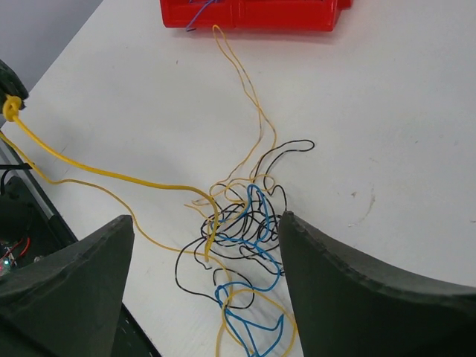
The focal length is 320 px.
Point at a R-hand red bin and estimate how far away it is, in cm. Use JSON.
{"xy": [301, 15], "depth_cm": 33.9}
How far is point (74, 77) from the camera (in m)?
0.56
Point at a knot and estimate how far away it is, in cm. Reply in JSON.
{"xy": [12, 104], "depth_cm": 13.2}
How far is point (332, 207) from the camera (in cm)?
29.2
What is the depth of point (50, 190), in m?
0.48
